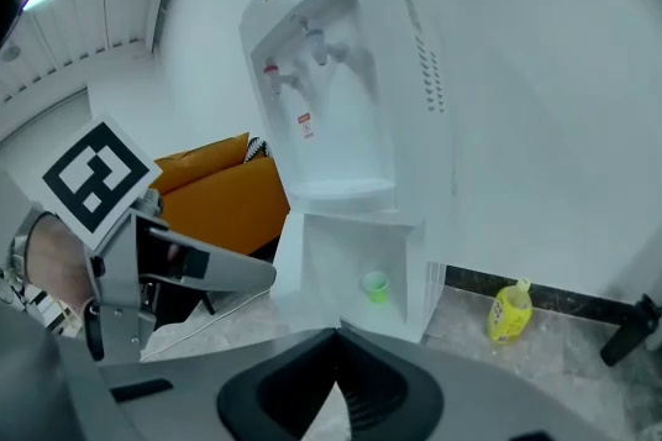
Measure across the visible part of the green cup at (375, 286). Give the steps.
Physical size: about 9.3 cm
Opposite edges: (375, 271), (375, 303)
Apparent size = 303 - 271 = 32 px
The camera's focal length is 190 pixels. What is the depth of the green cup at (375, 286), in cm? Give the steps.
Distance from the camera = focal length * physical size / apparent size = 190 * 9.3 / 32 = 55.2 cm
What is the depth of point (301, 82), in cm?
26.3
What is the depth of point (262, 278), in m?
0.157
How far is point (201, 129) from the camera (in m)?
1.246
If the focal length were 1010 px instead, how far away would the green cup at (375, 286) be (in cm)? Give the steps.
Distance from the camera = focal length * physical size / apparent size = 1010 * 9.3 / 32 = 293.5 cm
